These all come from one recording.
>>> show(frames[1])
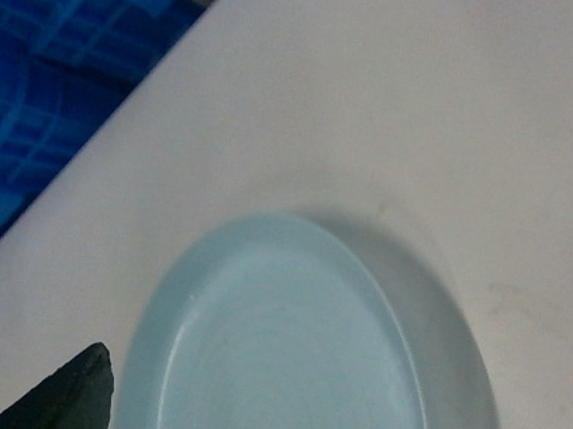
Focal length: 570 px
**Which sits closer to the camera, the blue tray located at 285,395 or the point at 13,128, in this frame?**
blue tray located at 285,395

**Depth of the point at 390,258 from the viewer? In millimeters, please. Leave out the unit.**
207

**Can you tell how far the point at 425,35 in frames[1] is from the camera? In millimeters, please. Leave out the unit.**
225

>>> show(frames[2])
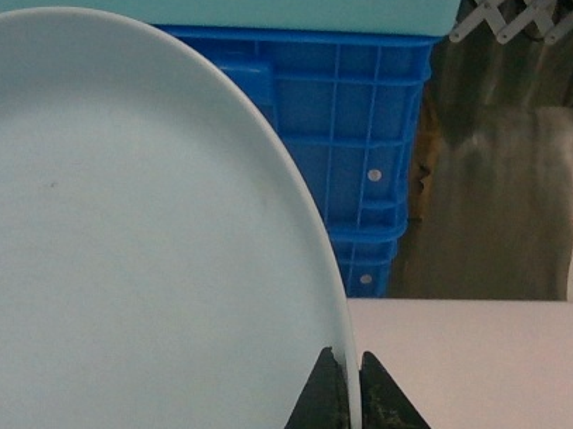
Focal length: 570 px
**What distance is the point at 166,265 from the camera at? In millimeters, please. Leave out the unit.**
122

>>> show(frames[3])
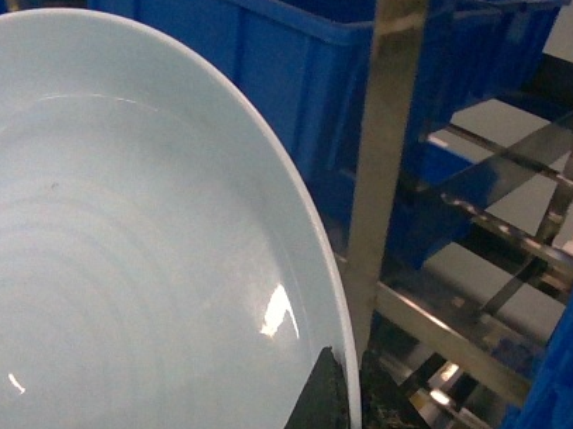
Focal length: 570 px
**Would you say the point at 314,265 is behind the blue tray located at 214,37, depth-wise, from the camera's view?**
no

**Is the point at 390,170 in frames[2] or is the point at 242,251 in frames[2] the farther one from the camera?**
point at 390,170 in frames[2]

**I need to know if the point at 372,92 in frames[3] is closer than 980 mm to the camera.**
yes

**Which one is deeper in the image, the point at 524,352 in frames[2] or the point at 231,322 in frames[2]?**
point at 524,352 in frames[2]

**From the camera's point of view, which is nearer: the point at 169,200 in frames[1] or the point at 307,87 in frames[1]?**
point at 307,87 in frames[1]

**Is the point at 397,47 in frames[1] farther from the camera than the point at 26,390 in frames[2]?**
yes

